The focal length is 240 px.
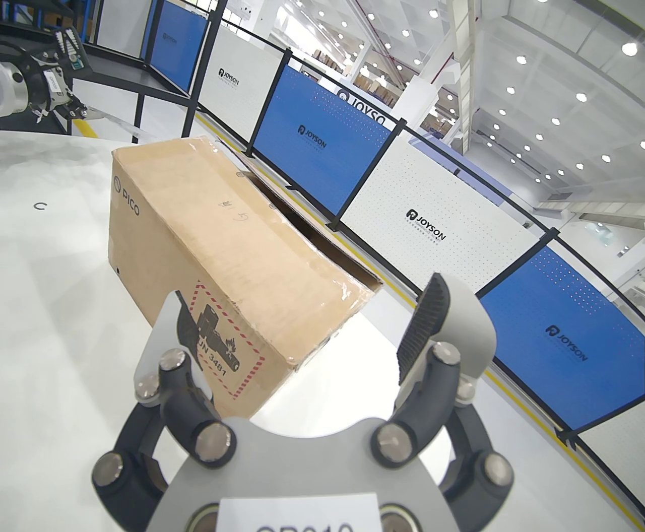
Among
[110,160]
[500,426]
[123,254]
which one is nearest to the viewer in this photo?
[123,254]

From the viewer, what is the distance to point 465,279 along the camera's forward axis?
214.5cm

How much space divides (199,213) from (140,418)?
0.659ft

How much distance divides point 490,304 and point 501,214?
2.499ft

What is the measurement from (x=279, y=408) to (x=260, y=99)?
3164 mm

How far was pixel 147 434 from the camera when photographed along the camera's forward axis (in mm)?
71

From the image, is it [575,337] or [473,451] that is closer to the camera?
[473,451]

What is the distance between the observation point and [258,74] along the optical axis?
8.516 feet

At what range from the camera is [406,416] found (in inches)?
2.47

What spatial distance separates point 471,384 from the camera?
79 millimetres

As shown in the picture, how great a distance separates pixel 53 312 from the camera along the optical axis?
0.256 m

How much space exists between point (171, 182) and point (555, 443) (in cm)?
278.2

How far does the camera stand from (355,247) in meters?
2.377

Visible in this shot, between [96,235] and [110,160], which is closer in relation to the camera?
[96,235]

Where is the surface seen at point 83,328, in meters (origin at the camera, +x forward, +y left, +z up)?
(0.262, 0.263, -0.071)

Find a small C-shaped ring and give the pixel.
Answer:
[38,206]

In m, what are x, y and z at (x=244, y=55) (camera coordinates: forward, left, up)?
(2.612, 0.829, 2.365)

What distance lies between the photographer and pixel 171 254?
0.228 metres
